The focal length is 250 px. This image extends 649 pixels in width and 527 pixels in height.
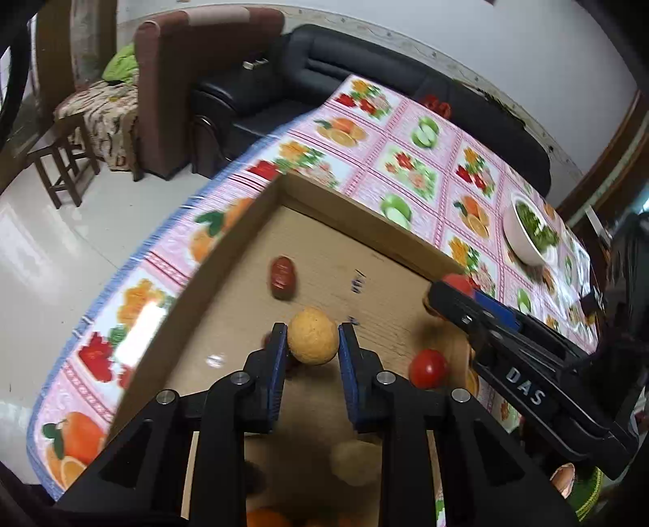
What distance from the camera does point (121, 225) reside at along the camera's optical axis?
1.00 m

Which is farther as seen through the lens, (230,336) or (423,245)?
(423,245)

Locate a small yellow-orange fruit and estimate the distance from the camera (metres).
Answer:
[312,336], 0.108 metres

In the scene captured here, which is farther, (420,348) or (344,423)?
(420,348)

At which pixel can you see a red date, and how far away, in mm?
[282,277], 178 mm

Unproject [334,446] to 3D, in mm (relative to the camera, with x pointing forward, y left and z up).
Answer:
(139, -15, -124)

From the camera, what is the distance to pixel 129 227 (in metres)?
1.01

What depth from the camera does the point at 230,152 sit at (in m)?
1.08

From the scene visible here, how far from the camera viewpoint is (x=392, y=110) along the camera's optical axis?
371 millimetres

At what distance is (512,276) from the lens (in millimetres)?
289

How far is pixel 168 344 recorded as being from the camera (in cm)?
13.2

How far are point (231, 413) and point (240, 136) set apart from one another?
3.810 feet

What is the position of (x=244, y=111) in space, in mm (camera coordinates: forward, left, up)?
(950, 305, 700)

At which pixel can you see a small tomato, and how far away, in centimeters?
(427, 368), 16.3 centimeters

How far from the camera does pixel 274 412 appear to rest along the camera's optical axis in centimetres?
7.3

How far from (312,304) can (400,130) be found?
1.153ft

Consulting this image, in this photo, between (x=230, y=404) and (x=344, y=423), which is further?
(x=344, y=423)

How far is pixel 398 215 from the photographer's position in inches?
10.92

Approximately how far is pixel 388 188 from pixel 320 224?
0.12 m

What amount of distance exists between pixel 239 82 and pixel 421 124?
39.19 inches
